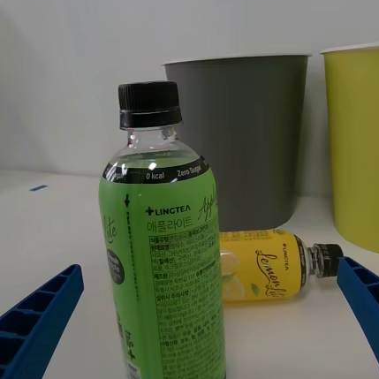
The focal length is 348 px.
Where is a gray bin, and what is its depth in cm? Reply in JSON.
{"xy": [241, 139], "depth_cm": 42.5}
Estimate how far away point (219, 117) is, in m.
0.417
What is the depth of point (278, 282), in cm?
30.5
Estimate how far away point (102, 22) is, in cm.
65.9
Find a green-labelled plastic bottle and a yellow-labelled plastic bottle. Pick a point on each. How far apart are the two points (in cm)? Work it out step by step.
Green-labelled plastic bottle: pixel (164, 276), depth ~ 16.9 cm
Yellow-labelled plastic bottle: pixel (265, 265), depth ~ 30.3 cm
Offset across the image ~ 7.7 cm
Depth offset = 30.3 - 16.9 = 13.4 cm
Straight-line distance = sqrt(offset across the image**2 + depth offset**2) = sqrt(7.7**2 + 13.4**2) = 15.5 cm
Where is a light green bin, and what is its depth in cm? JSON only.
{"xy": [376, 147], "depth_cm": 36.5}
